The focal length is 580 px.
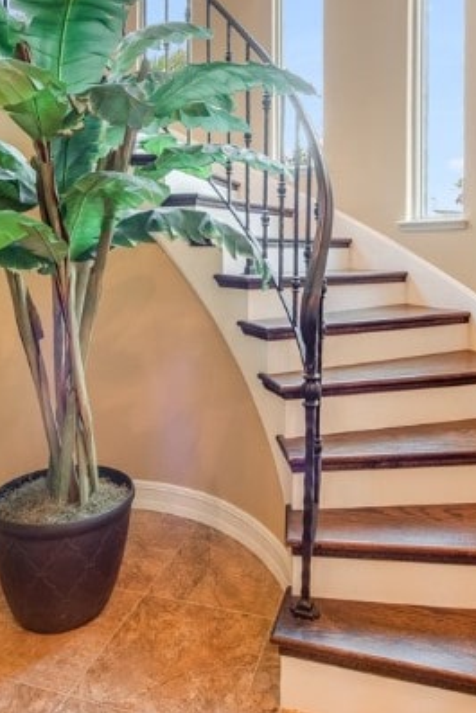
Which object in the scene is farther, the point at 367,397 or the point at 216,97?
the point at 367,397

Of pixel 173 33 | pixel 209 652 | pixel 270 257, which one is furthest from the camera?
pixel 270 257

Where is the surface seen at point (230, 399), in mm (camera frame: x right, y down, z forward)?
(-31, 168, 2667)

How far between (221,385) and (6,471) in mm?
1097

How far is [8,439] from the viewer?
281 centimetres

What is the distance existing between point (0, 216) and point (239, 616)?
5.32 feet

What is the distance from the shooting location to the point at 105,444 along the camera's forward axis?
2.97m

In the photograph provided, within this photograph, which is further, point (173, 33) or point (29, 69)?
point (173, 33)

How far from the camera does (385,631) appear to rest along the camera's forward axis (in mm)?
1819

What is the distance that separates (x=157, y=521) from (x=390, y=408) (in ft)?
4.28

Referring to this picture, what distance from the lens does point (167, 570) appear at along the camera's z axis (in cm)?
255

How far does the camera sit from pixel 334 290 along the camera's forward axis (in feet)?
9.56

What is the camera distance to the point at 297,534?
1917mm

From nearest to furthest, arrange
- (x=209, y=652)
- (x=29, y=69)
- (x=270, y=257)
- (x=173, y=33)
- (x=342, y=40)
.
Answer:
1. (x=29, y=69)
2. (x=173, y=33)
3. (x=209, y=652)
4. (x=270, y=257)
5. (x=342, y=40)

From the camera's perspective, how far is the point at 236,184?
3.05m

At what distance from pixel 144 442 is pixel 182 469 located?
0.23m

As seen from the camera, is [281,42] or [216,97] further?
[281,42]

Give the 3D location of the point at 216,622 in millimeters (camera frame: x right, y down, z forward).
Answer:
(-74, 901, 2232)

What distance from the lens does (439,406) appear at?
2.30 m

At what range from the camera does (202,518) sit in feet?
9.59

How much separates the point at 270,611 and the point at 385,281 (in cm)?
165

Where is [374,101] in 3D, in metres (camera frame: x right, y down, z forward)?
(0.81, -1.51, 3.19)

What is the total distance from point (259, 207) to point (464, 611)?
195cm
